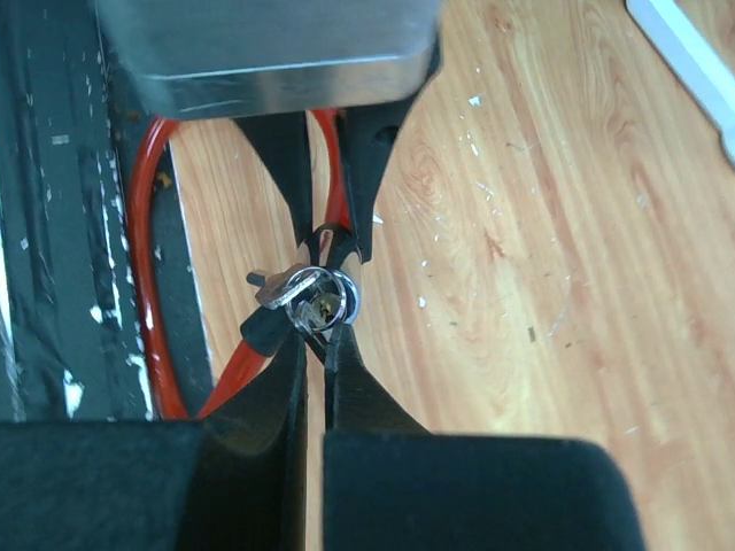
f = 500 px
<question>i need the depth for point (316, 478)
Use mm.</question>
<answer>46 mm</answer>
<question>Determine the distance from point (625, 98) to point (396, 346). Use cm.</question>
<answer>30.6 cm</answer>
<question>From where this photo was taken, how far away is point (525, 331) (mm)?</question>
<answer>345 mm</answer>
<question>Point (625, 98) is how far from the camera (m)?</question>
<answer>0.431 m</answer>
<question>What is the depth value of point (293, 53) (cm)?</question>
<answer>6.1 cm</answer>
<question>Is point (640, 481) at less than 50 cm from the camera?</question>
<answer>yes</answer>
